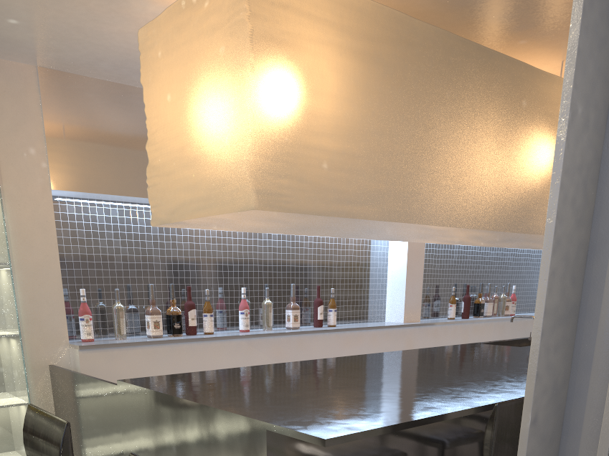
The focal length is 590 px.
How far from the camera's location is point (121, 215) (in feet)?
7.58

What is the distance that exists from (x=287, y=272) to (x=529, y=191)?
1.17 m

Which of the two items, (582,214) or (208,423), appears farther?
(208,423)

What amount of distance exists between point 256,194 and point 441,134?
0.59 meters

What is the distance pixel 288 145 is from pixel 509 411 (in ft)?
2.24

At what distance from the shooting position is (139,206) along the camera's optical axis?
236cm

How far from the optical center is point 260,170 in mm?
1291

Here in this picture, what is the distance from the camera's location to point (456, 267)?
359 centimetres

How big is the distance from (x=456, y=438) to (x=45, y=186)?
1.47 meters

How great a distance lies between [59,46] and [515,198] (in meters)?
1.32

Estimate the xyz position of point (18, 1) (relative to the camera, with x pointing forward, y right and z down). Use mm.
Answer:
(1652, -658, -478)

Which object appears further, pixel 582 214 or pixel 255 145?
pixel 255 145

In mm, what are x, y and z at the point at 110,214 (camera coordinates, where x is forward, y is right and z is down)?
(2282, -692, -44)

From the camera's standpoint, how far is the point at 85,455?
1727 millimetres

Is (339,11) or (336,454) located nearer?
(336,454)

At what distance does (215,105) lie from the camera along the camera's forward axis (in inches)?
54.6

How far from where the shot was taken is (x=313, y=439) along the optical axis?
923 mm

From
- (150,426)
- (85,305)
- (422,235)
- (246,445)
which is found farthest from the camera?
(422,235)

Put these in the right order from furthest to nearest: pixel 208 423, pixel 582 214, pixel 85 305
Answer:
pixel 85 305 > pixel 208 423 > pixel 582 214

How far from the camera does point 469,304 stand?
3460 mm

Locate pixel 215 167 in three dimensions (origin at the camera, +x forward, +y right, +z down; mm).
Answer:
(1377, -186, -115)

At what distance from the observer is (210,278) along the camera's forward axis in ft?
8.29

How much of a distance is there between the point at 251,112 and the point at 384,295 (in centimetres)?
205
